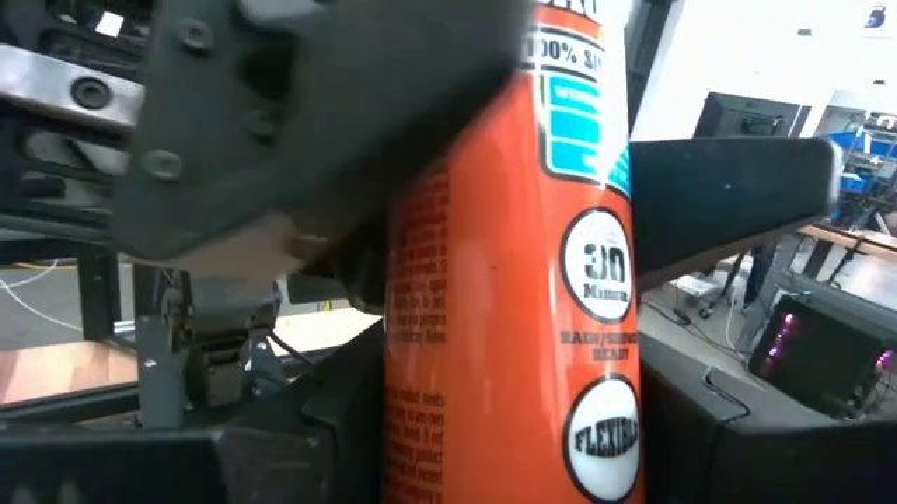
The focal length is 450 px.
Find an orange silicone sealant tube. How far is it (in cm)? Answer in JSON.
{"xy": [512, 424], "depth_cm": 6.1}
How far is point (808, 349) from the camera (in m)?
2.067
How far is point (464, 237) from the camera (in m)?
0.065
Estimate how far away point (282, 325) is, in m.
0.544
